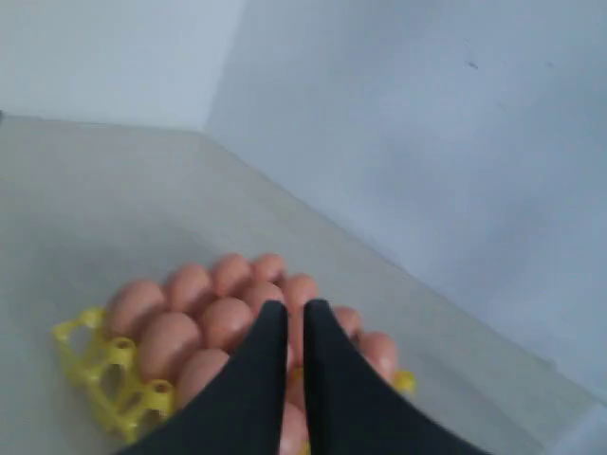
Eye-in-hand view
how far the point at (259, 245) from the point at (429, 272)
a. 115 mm b. 252 mm
b

how far the point at (553, 405) from the point at (308, 174)
a. 485 mm b. 313 mm
a

how far the point at (547, 104) from the point at (441, 131)
a. 135 mm b. 245 mm c. 75 mm
a

Can you tell how far the point at (547, 104) is from the camera?
a. 555 mm b. 118 mm c. 54 mm d. 256 mm
a

Check if the point at (259, 245) is closer to camera than the point at (553, 405).
a. No b. Yes
a

what is distance of the point at (308, 174) to the camera
a. 277 mm b. 818 mm c. 476 mm d. 161 mm
b

